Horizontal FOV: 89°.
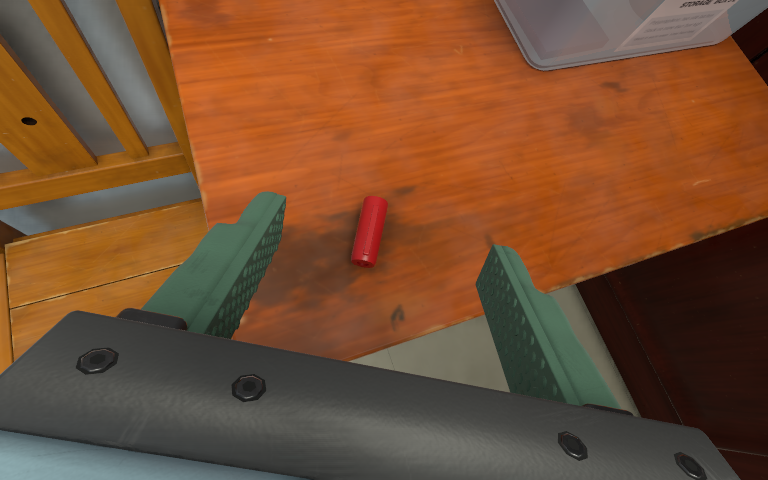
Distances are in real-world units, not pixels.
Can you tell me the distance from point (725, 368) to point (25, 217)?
4.407ft

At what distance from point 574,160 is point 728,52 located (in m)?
0.27

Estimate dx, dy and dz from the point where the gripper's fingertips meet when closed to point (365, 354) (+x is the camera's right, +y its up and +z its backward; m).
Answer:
(-0.013, -0.073, -0.100)

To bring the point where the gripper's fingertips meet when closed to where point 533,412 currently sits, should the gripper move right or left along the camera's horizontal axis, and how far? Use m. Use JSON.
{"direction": "right", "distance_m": 0.024}

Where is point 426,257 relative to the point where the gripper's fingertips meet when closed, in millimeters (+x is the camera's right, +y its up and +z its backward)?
(30, -12, -129)

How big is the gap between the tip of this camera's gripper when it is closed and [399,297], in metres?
0.12

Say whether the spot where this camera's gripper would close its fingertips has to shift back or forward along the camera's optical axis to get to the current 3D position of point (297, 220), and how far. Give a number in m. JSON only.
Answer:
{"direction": "forward", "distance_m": 0.121}

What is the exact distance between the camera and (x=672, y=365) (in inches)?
37.39

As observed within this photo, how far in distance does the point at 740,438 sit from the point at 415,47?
3.488ft

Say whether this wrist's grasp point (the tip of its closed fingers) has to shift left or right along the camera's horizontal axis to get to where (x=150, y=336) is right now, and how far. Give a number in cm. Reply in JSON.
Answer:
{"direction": "left", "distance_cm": 3.6}

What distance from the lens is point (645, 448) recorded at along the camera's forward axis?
0.07 m

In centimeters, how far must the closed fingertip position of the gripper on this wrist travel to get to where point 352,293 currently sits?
11.8

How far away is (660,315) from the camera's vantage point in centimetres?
93.7

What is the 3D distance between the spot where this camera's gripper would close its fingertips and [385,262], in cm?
12.3

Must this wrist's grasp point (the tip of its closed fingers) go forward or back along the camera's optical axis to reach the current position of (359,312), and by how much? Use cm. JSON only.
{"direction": "forward", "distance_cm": 10.7}

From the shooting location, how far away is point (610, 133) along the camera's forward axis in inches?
14.00

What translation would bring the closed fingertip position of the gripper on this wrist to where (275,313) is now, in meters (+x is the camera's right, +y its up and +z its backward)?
(-0.070, -0.046, -0.097)

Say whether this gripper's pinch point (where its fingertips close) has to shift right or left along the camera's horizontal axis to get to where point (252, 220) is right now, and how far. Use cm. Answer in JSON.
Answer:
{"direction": "left", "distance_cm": 4.2}

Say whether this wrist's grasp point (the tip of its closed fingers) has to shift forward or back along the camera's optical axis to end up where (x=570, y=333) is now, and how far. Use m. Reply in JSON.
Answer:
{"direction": "back", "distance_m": 0.041}

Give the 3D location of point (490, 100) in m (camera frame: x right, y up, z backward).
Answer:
(0.093, 0.122, -0.344)
